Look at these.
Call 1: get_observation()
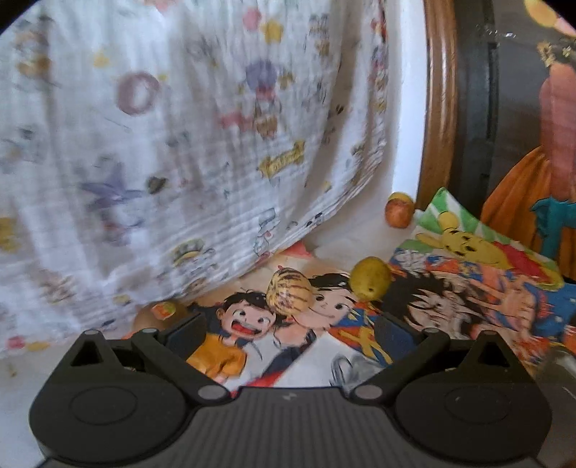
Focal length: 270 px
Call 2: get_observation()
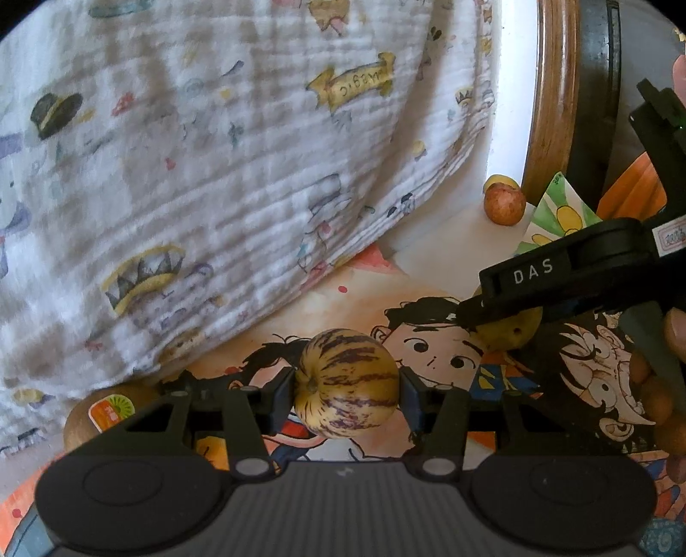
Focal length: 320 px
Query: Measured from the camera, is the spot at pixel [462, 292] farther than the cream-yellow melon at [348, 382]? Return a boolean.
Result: true
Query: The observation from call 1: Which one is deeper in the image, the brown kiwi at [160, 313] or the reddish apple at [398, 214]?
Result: the reddish apple
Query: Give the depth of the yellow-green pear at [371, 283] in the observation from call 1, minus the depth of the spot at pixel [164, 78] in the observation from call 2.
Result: 0.228 metres
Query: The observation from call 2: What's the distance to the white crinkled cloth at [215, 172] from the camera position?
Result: approx. 0.112 metres
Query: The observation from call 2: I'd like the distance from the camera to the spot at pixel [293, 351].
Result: approx. 0.202 metres
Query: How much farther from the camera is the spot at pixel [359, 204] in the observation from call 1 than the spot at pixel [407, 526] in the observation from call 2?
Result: 0.491 metres
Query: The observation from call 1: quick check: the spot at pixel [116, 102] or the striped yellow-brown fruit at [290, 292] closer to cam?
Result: the spot at pixel [116, 102]
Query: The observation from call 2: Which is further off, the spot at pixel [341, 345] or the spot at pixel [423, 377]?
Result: the spot at pixel [423, 377]
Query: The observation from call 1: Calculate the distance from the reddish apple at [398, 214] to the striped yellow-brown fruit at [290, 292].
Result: approx. 0.350 metres
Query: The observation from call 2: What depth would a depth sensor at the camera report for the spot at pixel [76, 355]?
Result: approx. 0.091 metres
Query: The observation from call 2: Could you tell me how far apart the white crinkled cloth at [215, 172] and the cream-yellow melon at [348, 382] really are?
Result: approx. 0.099 metres
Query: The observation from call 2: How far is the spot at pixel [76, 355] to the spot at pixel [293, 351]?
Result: approx. 0.133 metres
